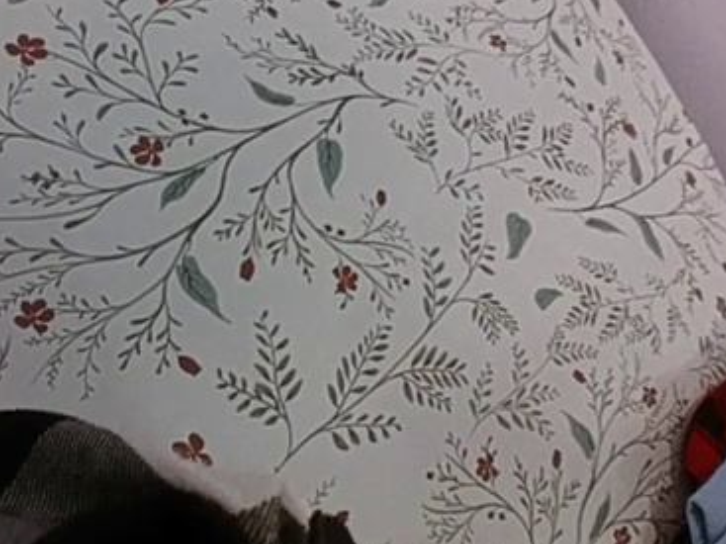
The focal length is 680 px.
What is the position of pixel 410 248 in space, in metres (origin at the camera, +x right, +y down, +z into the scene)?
(0.023, -0.012, 0.334)

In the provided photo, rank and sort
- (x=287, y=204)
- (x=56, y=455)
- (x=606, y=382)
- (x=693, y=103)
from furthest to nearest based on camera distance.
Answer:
(x=693, y=103), (x=606, y=382), (x=287, y=204), (x=56, y=455)

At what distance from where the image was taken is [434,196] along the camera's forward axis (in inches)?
13.89

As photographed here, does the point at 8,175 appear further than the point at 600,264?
No

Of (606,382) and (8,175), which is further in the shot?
(606,382)

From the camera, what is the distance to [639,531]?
350 mm

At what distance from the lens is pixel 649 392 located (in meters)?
0.388

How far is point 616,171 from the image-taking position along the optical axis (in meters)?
0.445

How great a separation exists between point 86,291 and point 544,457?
23.6cm

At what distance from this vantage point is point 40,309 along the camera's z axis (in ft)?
0.780

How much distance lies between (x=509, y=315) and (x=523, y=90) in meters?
0.161

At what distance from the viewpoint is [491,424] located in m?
0.323

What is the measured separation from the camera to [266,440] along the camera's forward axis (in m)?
0.266

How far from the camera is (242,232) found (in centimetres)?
29.1

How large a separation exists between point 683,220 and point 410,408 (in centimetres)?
29.0

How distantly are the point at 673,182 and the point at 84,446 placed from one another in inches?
18.51

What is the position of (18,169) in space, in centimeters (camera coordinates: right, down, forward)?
(-14.1, -4.1, 25.0)

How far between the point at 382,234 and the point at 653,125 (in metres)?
0.293

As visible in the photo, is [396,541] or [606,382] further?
[606,382]

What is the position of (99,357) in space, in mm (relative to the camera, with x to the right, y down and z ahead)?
(-100, 34, 244)

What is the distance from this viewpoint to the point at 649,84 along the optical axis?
51.8cm

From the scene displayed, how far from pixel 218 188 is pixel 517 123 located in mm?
206

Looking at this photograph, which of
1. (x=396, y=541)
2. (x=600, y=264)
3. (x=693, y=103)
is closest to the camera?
(x=396, y=541)
